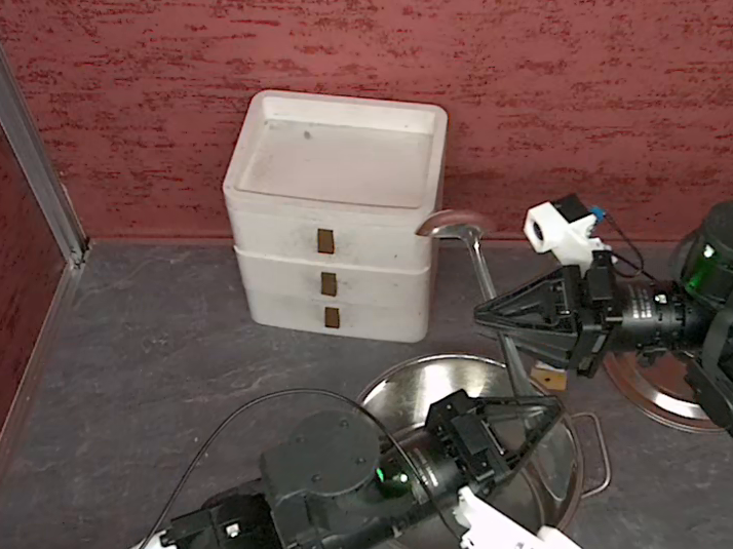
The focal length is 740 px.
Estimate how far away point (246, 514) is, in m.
0.489
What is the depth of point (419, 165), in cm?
99.2
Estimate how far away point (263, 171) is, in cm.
98.6
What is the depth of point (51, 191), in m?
1.158
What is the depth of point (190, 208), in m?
1.228
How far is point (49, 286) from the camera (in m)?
1.208
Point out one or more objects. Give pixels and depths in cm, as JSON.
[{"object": "white three-drawer organizer", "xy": [330, 200], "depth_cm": 93.6}]
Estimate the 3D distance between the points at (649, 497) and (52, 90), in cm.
98.5
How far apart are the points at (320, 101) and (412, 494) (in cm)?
69.4
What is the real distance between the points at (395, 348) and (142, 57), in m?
0.533
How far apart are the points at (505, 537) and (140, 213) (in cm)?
93.2
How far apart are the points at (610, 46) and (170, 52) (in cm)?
58.9
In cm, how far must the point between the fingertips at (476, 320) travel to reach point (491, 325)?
1.7
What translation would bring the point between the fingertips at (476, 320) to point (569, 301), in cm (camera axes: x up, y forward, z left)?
1.5, -2.0, -6.9
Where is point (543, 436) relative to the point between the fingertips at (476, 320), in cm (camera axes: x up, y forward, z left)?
-8.3, -5.2, -4.3
